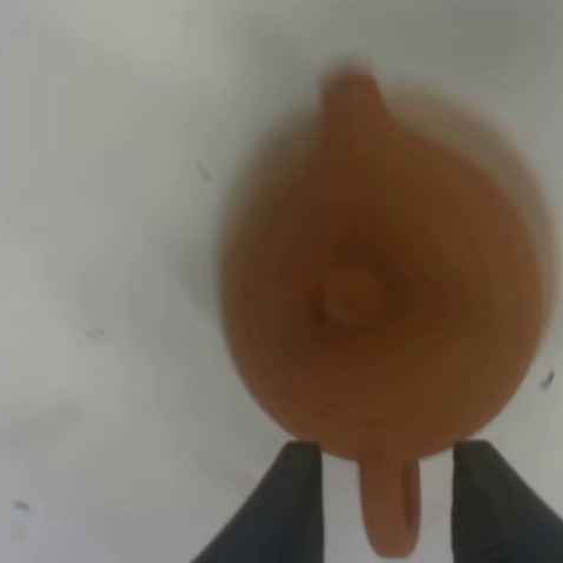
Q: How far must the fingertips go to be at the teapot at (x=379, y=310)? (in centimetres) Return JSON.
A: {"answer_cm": 12.1}
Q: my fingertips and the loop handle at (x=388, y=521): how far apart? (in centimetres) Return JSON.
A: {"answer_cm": 15.2}
